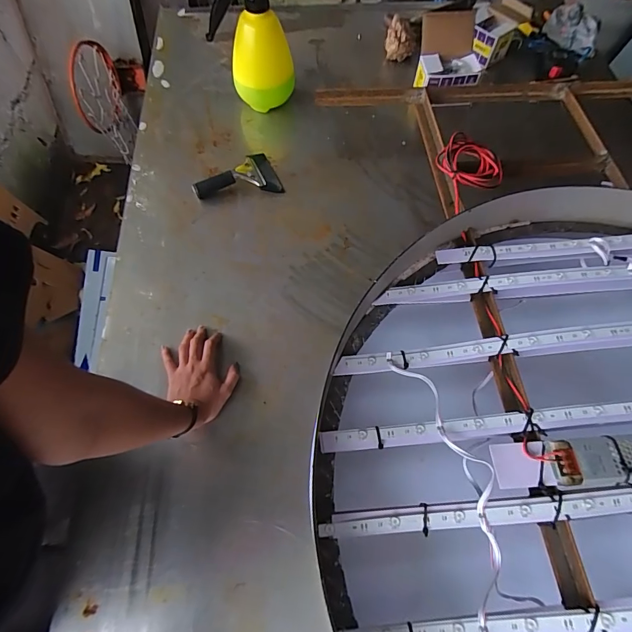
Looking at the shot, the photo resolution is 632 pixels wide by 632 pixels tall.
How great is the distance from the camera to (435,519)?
0.464m

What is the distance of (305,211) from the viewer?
0.809 metres

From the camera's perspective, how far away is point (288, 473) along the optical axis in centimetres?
57.4

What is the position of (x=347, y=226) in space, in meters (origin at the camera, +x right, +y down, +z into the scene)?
(0.065, -0.182, 0.785)

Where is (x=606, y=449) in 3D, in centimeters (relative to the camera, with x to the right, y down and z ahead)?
(34.8, 16.0, 46.5)

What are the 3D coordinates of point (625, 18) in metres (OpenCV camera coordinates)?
(1.471, -1.411, 1.838)

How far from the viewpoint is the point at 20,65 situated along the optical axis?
170.2 cm

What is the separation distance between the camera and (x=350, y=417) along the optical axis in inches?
24.61

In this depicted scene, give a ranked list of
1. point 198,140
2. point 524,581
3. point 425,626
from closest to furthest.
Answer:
point 425,626, point 524,581, point 198,140

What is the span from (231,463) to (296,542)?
14.5 cm

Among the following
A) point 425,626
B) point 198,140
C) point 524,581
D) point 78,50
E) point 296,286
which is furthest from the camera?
point 78,50

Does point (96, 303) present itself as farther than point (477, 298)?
Yes

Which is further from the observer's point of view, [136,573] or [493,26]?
[493,26]

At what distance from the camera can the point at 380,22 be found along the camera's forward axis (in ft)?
3.613

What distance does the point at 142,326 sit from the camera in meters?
0.679

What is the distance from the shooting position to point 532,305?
2.317 feet

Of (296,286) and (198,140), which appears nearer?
(296,286)

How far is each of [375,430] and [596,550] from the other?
1.136ft

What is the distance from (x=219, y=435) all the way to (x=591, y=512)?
499mm

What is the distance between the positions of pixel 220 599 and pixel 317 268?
534 millimetres

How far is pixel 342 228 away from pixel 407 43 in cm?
61.3

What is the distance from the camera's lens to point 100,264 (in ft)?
5.369

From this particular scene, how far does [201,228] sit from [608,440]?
0.739m
